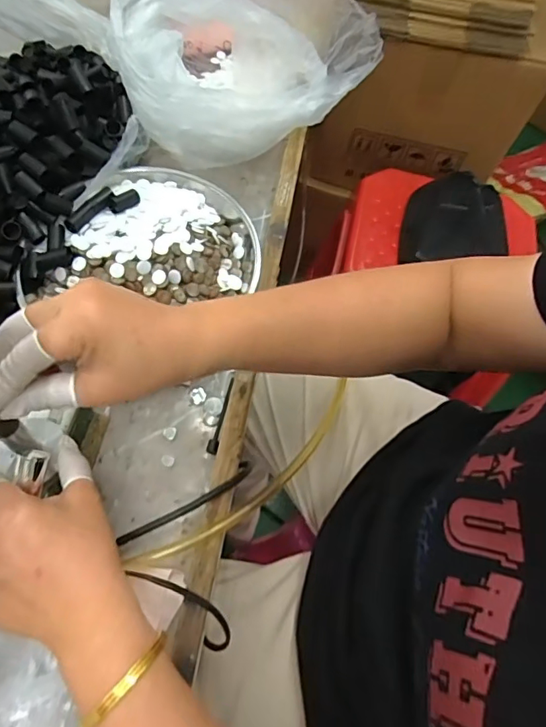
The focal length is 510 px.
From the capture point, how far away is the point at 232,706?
1.483 ft

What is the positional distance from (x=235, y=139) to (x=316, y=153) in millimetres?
466

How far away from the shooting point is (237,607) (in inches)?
19.80

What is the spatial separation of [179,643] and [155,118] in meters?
0.462

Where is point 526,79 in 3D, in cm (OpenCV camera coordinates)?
(37.6, -42.9, 74.9)

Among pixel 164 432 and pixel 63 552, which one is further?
pixel 164 432

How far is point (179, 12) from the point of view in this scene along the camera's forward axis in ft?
1.686

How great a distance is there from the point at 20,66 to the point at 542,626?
0.660 metres

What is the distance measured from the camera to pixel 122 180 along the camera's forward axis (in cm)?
51.0

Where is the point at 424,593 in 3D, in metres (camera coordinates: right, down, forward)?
(0.077, 0.117, 0.298)

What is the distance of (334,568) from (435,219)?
1.748ft

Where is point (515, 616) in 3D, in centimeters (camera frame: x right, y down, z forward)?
(10.3, 10.7, 25.4)

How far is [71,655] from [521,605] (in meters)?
0.224

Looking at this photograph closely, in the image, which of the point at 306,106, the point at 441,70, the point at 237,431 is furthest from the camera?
the point at 441,70

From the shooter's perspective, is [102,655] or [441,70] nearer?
[102,655]

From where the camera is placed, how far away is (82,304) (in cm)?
26.0

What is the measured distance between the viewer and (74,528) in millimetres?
304

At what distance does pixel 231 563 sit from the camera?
0.567 m

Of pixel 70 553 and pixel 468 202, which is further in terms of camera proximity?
pixel 468 202

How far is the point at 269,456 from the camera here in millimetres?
585

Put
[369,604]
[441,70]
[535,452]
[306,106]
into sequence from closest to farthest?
[535,452] < [369,604] < [306,106] < [441,70]

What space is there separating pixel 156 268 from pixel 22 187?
15.4cm

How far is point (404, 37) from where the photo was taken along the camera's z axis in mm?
696
